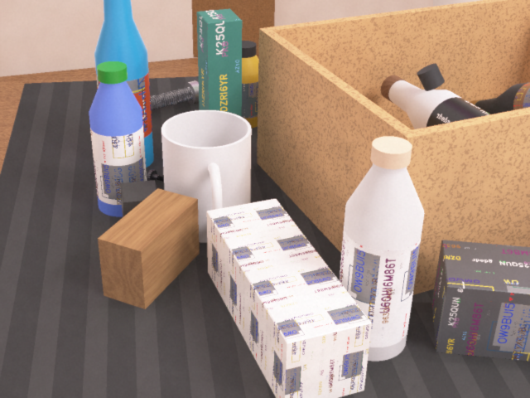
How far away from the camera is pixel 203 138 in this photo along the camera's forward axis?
2.794ft

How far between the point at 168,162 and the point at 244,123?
3.55 inches

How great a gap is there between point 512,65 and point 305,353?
2.060 ft

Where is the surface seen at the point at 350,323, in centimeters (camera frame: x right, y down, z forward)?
(6.5, 9.4, 59.7)

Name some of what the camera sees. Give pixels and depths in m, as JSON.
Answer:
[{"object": "bolt", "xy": [176, 96], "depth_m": 1.093}, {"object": "bottle", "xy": [116, 137], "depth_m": 0.807}]

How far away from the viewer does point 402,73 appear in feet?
3.228

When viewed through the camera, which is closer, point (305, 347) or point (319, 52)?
point (305, 347)

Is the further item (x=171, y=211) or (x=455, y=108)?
(x=455, y=108)

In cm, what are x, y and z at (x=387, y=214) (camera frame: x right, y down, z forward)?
(9.3, 1.2, 59.8)

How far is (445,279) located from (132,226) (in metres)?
0.282

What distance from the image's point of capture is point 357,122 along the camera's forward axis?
0.721m

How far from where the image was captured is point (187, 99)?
1.105 m

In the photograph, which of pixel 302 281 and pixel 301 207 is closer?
pixel 302 281

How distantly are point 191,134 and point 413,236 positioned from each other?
12.56 inches

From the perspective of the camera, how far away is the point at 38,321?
70.2cm

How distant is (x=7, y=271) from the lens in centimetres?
76.5

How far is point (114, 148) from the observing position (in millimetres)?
813

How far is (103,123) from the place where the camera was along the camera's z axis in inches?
31.53
